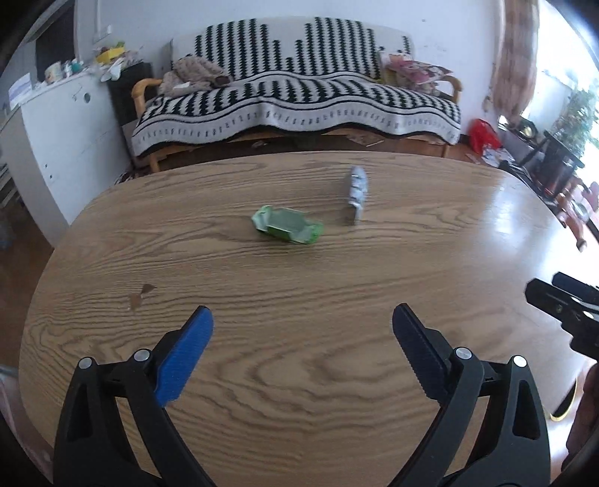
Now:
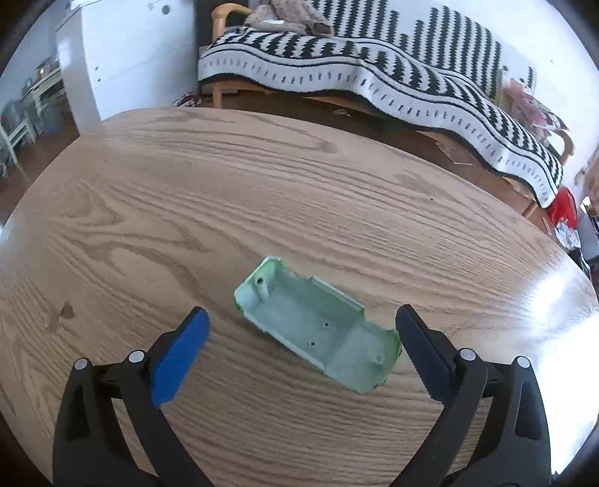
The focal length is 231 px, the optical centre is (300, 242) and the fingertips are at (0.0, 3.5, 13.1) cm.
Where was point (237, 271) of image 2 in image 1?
[244, 225]
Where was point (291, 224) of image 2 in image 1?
[264, 201]
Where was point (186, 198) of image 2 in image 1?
[199, 210]
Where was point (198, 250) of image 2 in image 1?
[220, 225]
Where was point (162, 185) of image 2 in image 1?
[178, 211]
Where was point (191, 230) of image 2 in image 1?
[211, 220]
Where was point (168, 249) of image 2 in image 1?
[204, 231]
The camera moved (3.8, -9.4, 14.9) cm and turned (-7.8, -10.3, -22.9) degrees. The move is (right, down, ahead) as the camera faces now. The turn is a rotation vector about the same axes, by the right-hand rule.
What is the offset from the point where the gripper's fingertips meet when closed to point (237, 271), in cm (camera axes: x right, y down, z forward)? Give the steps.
Same point in image 1: (244, 225)
Lens distortion: small
With the camera's turn undone = (244, 225) rotated by (7.8, 10.3, 22.9) degrees = (302, 182)
Parallax in y = 182 - 271 = -89 px
Pixels from centre = 182 - 242 = -60 px
Depth = (focal length * move down - pixels from centre * move ahead) / parallax = (231 * (-9.4) - (-60) * 14.9) / (-89) = (-2171.4 - (-894)) / (-89) = -1277.4 / (-89) = 14.4 cm
Right of the camera ≈ -4.1 cm
Down from the camera ≈ 1.8 cm
Offset = (right, down, depth) - fingertips = (-4.1, 1.8, 14.4) - (0.0, 3.5, 13.1) = (-4.1, -1.7, 1.3) cm
Between the fingers? no
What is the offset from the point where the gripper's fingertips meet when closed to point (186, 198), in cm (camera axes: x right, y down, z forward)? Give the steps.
Same point in image 1: (199, 210)
Lens distortion: significant, but it mostly cancels in the depth
With the camera's turn undone = (199, 210) rotated by (7.8, 10.3, 22.9) degrees = (267, 152)
Parallax in x = 267 - 186 = 81 px
Pixels from centre = 267 - 300 = -33 px
Depth = (focal length * move right - pixels from centre * move ahead) / parallax = (231 * 3.8 - (-33) * 14.9) / 81 = (877.8 - (-491.7)) / 81 = 1369.5 / 81 = 16.9 cm
Right of the camera ≈ -9.3 cm
Down from the camera ≈ -3.6 cm
Offset = (right, down, depth) - fingertips = (-9.3, -3.6, 16.9) - (0.0, 3.5, 13.1) = (-9.3, -7.1, 3.8) cm
Between the fingers? no
